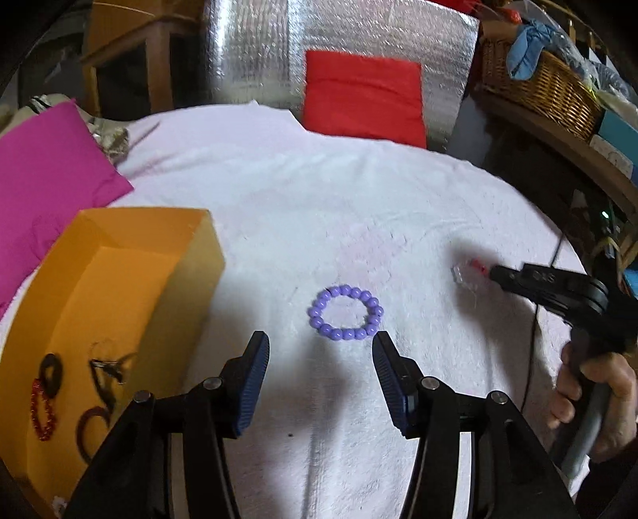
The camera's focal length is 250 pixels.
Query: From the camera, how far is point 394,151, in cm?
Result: 47.9
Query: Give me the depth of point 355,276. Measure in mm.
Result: 223
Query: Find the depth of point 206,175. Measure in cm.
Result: 36.4
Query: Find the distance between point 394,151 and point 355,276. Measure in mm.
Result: 399
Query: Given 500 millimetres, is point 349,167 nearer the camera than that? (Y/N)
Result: Y
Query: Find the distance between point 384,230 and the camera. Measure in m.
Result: 0.270
